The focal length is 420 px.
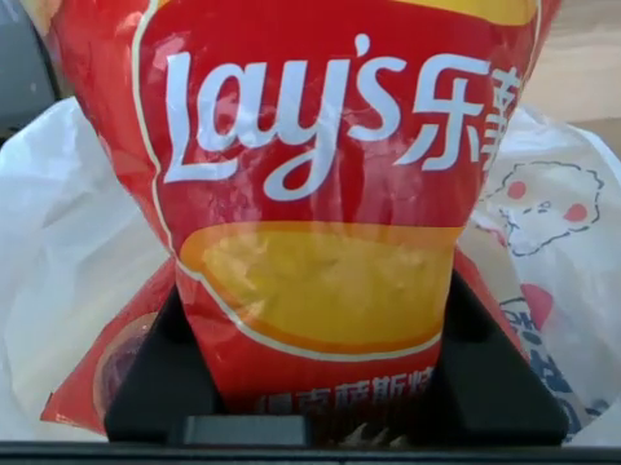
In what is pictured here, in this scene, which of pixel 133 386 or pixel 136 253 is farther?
pixel 136 253

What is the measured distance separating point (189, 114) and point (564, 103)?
19.04 inches

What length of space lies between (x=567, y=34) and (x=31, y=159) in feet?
1.487

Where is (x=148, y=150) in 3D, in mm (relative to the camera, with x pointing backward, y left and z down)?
(-59, 23, -12)

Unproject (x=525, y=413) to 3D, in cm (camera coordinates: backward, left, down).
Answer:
(-6.8, -3.3, 2.8)

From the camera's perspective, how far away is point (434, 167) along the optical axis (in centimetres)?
6.2

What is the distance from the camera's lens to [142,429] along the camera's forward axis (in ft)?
0.206

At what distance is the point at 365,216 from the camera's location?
0.061 m

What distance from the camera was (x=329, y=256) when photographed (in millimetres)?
61

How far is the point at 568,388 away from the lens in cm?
15.6

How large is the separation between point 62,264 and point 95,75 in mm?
168

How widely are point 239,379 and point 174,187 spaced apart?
3.2 centimetres

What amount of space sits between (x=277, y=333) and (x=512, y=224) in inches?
7.19

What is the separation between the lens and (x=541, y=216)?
7.88 inches

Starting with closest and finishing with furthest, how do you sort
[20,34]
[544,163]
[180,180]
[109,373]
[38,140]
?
[180,180] < [109,373] < [38,140] < [544,163] < [20,34]

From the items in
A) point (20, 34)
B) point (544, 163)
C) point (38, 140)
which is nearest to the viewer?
point (38, 140)

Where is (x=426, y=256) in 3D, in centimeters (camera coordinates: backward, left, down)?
(-6.6, -1.7, 0.4)

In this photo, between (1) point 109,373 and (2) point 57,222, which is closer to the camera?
(1) point 109,373

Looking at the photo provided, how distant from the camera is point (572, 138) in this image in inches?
8.23

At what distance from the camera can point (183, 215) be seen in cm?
6.1

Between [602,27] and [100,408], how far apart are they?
491 millimetres

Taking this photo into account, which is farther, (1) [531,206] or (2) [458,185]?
(1) [531,206]

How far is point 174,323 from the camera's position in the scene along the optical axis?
0.083 meters
